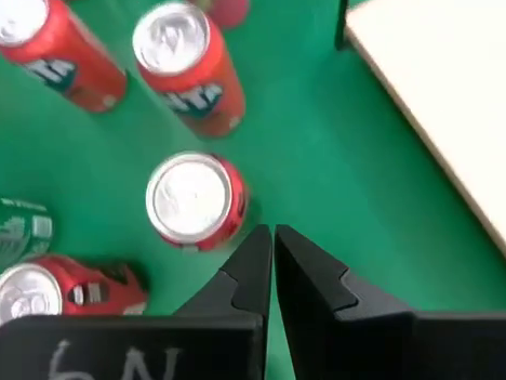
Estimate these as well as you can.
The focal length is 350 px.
Operator: Is the red can at column 195, row 201 more than 30 mm in width? (yes/no)
Robot: Yes.
Operator: What's the z-distance of the red can at column 195, row 201 from the camera? Give it in mm. Number only.
Robot: 211
